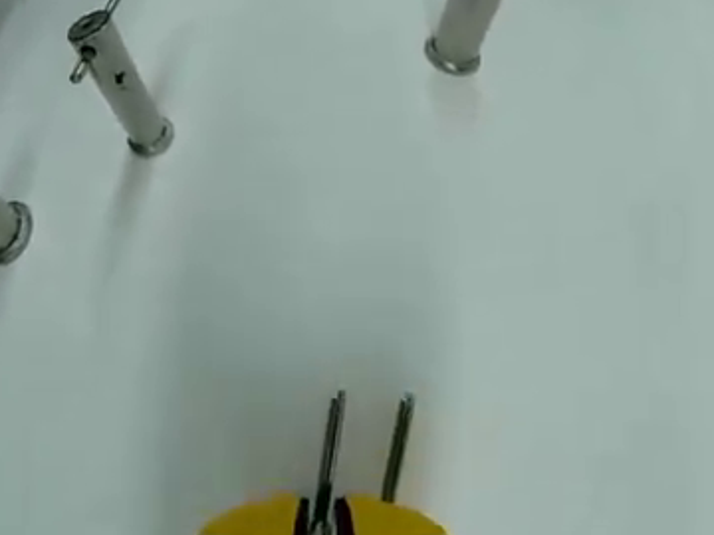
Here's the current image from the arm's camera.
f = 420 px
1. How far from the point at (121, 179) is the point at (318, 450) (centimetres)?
About 12.0 centimeters.
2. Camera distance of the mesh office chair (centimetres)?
I don't see any mesh office chair in this image.
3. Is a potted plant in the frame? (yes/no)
No.
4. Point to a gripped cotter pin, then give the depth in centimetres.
(328, 446), 12.0 centimeters
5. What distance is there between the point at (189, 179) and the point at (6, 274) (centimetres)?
About 8.4 centimeters.
